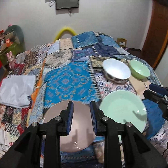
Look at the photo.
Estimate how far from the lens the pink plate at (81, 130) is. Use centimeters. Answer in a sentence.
The depth at the pink plate at (81, 130) is 20 cm.
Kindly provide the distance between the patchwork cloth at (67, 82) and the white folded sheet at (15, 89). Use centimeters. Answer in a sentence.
From the patchwork cloth at (67, 82) to the white folded sheet at (15, 89) it is 50 cm.
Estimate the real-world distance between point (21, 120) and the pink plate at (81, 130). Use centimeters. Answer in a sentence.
Going straight from point (21, 120) to the pink plate at (81, 130) covers 41 cm.
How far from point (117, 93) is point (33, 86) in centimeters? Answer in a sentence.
The distance of point (33, 86) from point (117, 93) is about 55 cm.
